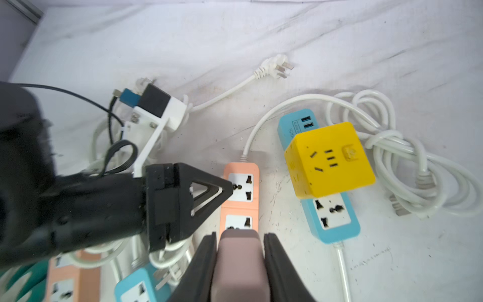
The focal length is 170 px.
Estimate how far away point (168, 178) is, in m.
0.165
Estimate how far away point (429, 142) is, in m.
0.234
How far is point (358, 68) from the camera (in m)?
0.279
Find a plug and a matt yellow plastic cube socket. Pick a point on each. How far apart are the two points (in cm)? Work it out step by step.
Plug: at (274, 66), depth ≈ 27.5 cm
Matt yellow plastic cube socket: at (327, 162), depth ≈ 16.0 cm
Offset in the image plane ≈ 13.9 cm
Depth offset = 27.5 - 16.0 = 11.5 cm
Total distance = √(offset in the image plane² + depth offset²) = √(13.9² + 11.5²) = 18.0 cm
